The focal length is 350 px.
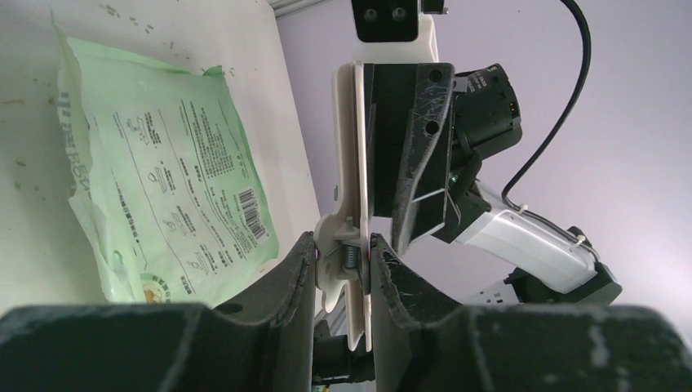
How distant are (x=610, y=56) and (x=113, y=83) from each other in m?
0.90

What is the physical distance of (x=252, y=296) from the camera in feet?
0.27

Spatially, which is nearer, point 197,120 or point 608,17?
point 197,120

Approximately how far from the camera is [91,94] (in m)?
0.28

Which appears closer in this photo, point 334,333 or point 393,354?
point 393,354

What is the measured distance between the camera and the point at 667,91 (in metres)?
0.71

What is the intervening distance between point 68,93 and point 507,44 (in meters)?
0.82

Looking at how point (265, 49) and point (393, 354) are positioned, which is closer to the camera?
point (393, 354)

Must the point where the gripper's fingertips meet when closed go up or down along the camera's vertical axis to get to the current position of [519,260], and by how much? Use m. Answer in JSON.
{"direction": "down", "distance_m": 0.053}

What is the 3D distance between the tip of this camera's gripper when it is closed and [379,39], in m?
0.15

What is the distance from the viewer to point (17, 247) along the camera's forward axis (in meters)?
0.21

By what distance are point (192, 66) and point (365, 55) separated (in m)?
0.31

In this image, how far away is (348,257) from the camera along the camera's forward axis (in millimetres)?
139

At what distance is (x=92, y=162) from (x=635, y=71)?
944mm

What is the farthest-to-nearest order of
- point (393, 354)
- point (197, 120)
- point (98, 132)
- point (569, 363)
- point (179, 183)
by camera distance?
point (197, 120), point (179, 183), point (98, 132), point (393, 354), point (569, 363)

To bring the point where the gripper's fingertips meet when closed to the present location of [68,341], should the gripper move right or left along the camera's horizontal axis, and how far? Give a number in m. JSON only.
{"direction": "left", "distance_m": 0.024}

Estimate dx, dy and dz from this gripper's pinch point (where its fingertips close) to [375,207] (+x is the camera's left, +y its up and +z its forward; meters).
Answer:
(-0.021, 0.011, 0.091)

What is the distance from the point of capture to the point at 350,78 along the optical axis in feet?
0.41

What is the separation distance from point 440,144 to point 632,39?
79.6cm

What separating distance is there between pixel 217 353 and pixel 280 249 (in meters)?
0.55

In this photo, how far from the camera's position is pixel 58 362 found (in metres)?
0.03

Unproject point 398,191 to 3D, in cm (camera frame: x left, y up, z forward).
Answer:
(-2.7, 0.3, 18.8)

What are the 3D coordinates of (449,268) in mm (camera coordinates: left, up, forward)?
(-243, -169, 838)

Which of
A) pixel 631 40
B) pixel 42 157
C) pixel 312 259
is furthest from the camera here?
pixel 631 40

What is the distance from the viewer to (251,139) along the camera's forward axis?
56.7 centimetres

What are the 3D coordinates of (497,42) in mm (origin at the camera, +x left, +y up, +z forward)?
(-337, 347, 783)

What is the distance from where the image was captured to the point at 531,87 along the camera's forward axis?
769 millimetres
